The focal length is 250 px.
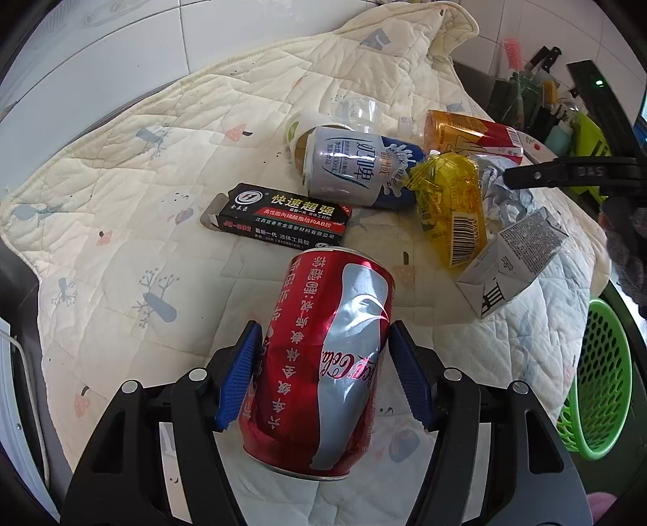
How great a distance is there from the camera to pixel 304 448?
0.074 m

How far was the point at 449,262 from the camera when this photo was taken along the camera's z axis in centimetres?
17.5

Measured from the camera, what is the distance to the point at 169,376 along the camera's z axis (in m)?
0.136

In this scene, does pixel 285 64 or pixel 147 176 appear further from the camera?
pixel 285 64

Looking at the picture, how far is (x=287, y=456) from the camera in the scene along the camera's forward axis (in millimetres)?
73

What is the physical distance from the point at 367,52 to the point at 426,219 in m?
0.285

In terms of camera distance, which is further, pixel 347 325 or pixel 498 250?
pixel 498 250

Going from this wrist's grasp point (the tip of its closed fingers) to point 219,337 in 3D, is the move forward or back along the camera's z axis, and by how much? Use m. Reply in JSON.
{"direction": "forward", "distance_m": 0.026}

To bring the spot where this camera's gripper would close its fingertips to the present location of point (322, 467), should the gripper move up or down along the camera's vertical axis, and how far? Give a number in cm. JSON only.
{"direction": "down", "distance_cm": 4.6}

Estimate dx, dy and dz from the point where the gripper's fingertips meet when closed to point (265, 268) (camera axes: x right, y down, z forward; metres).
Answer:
(-0.046, -0.030, 0.059)

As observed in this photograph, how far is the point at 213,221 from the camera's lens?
0.678ft

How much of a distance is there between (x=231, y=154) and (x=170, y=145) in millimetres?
81

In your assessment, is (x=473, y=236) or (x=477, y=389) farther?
(x=473, y=236)

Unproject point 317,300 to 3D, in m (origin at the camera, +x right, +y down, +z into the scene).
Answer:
(-0.004, 0.017, 0.107)

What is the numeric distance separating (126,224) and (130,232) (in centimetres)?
1.7

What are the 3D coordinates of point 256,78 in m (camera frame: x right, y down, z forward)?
(-0.091, -0.240, 0.253)

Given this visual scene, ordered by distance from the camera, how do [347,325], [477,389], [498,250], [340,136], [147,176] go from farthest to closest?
1. [147,176]
2. [340,136]
3. [498,250]
4. [347,325]
5. [477,389]

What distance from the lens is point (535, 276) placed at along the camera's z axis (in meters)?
0.116

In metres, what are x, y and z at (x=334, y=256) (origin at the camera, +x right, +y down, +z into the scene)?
(0.004, -0.002, 0.119)

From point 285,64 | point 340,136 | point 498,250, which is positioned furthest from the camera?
point 285,64

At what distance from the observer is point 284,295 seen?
0.117m

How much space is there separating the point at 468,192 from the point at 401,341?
119 millimetres

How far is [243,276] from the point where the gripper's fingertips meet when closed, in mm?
86

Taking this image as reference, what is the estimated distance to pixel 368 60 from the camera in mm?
274

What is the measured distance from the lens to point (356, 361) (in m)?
0.096

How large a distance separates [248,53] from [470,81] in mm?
568

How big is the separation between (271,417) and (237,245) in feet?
0.494
